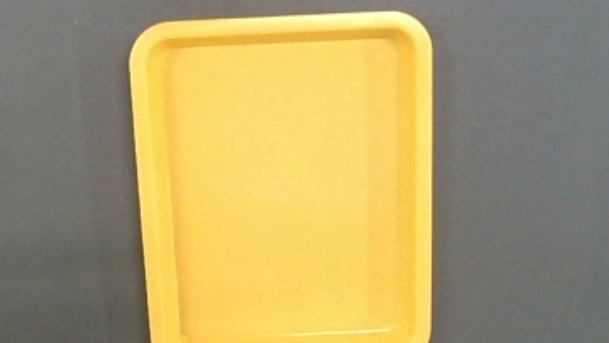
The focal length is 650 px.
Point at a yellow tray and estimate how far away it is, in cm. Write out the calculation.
Location: (285, 189)
Edges: (140, 201), (432, 188)
Size in pixels = √((432 − 140)² + (201 − 188)²) = 292 px
True size ≈ 26.5 cm
Distance = focal length × true size ÷ size in pixels = 650 × 26.5 ÷ 292 = 59.0 cm
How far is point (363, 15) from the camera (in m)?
0.56
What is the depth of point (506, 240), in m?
0.62
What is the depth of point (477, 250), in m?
0.62
